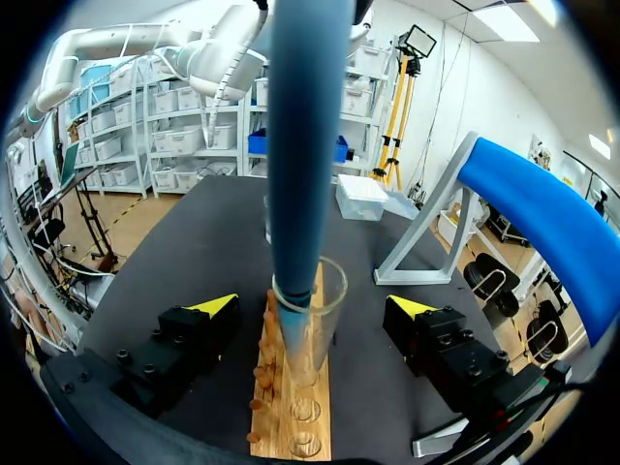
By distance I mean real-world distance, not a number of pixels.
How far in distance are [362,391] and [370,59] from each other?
190.0 centimetres

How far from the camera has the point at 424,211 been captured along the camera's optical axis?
0.255m

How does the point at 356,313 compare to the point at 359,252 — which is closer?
the point at 356,313

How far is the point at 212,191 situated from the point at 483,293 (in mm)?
1352

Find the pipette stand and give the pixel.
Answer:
[321,381]

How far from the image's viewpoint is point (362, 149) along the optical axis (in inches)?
83.99

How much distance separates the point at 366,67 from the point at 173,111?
1787 mm

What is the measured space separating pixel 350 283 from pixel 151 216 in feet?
6.953

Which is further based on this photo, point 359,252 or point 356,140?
point 356,140

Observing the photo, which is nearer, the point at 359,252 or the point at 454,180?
the point at 454,180

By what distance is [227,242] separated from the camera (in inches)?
14.38

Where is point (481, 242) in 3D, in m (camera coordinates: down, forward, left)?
(0.205, 1.931, -2.118)

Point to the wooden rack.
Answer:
(291, 426)

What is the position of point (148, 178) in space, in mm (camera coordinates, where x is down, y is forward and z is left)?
(-594, 1877, 2059)

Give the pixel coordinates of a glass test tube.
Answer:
[334,300]

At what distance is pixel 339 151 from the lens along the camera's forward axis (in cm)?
160.6

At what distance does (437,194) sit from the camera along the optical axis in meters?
0.235

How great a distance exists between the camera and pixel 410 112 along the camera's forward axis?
1.873 metres

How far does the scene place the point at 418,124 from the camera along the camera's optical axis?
1940 mm

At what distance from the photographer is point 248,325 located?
0.238 m
